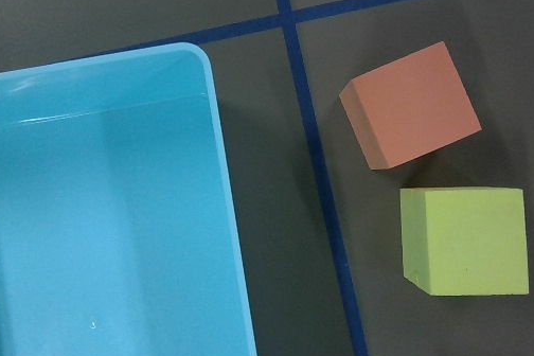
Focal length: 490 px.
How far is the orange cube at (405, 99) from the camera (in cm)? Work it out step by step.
True size ≈ 5.9 cm
Edges: (390, 63), (427, 151)
Size in the image = √((427 - 390)² + (151 - 63)²) = 95 px
Distance from the camera = focal length · true size / size in the image = 490 · 5.9 / 95 = 30.4 cm
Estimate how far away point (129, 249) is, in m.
0.356
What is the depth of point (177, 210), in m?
0.357
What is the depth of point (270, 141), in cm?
36.0
